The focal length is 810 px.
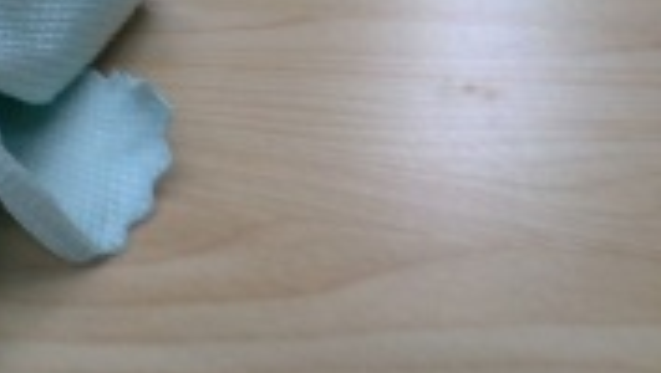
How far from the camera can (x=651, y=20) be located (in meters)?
0.272

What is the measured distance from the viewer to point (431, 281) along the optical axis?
0.606 feet

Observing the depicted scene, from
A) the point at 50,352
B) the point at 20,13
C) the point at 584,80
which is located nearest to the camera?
the point at 50,352

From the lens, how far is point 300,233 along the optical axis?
0.639 feet

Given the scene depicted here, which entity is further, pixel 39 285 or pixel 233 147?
pixel 233 147

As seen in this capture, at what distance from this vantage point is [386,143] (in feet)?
0.726

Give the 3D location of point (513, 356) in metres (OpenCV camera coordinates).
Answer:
(0.036, 0.035, 0.171)

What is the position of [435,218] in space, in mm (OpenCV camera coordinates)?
(24, 8, 201)

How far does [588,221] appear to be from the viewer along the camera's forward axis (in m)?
0.202

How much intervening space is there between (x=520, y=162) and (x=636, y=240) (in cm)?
3.5

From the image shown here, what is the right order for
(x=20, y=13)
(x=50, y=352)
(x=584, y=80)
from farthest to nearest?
(x=584, y=80), (x=20, y=13), (x=50, y=352)

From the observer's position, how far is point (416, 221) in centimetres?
19.9

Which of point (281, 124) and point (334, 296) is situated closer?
point (334, 296)

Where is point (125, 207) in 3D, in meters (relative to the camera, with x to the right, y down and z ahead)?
(-0.051, 0.005, 0.196)

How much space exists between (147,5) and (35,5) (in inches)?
2.89

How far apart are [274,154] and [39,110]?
0.067 m

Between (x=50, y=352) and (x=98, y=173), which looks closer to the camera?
(x=50, y=352)

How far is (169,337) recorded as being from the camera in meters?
0.169

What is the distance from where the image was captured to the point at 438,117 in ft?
0.756

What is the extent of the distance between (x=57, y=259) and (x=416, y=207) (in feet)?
0.286

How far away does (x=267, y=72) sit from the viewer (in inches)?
9.65

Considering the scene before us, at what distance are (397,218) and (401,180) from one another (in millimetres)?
14
